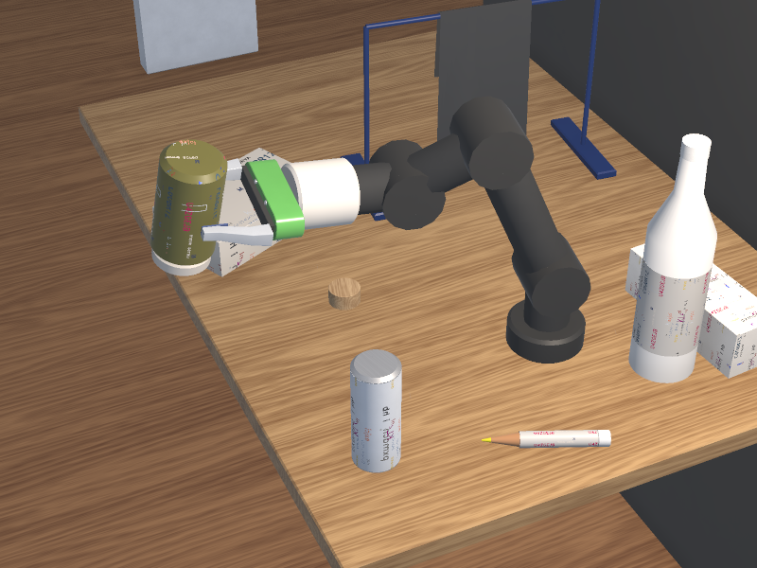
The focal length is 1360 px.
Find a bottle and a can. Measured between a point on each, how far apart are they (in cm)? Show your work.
Bottle: at (675, 274), depth ≈ 147.7 cm
Can: at (376, 410), depth ≈ 139.4 cm
Offset in the image plane ≈ 35.4 cm
Depth offset = 147.7 - 139.4 = 8.3 cm
Distance = sqrt(offset in the image plane^2 + depth offset^2) = sqrt(35.4^2 + 8.3^2) = 36.4 cm
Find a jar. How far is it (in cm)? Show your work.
Pixel: (186, 205)
Edge pixels: (177, 275), (196, 140)
Size in pixels = sqrt((196 - 177)^2 + (275 - 140)^2) = 136 px
Actual size ≈ 14.7 cm
Distance = focal length * actual size / size in pixels = 1360 * 14.7 / 136 = 147.0 cm
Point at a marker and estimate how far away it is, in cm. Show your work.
Pixel: (554, 438)
Edge pixels: (484, 438), (610, 438)
Size in pixels = 610 - 484 = 126 px
Actual size ≈ 13.6 cm
Distance = focal length * actual size / size in pixels = 1360 * 13.6 / 126 = 146.8 cm
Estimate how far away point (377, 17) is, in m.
3.772
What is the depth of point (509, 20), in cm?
180.4
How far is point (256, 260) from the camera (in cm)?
176.3
